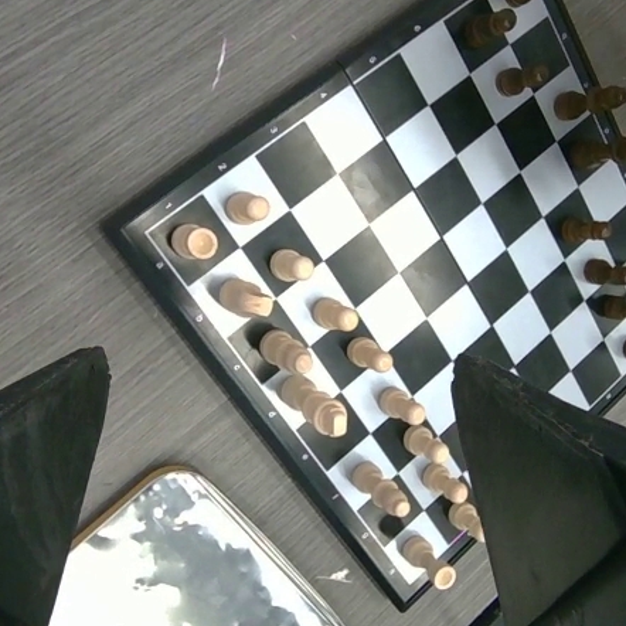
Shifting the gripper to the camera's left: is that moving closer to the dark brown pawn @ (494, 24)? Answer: No
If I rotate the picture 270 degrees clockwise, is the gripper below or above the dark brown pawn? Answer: Below
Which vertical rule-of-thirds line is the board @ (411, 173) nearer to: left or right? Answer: Right
